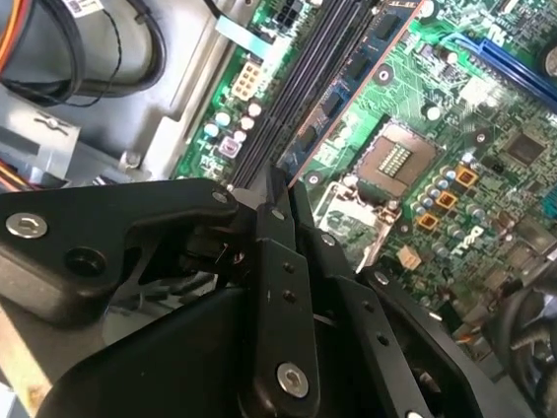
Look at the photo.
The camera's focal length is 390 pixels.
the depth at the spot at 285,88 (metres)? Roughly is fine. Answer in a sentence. The camera sees the spot at 285,88 at a depth of 0.22 metres.
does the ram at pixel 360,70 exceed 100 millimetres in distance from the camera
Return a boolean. True
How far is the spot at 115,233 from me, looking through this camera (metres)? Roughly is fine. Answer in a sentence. From the lens, the spot at 115,233 is about 0.08 metres away.
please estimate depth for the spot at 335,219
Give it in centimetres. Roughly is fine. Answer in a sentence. The estimated depth of the spot at 335,219 from the camera is 27 centimetres.
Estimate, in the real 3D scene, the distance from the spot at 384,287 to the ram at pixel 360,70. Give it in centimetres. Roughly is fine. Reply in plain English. Straight-line distance, the spot at 384,287 to the ram at pixel 360,70: 8 centimetres.
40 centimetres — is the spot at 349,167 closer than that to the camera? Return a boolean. True
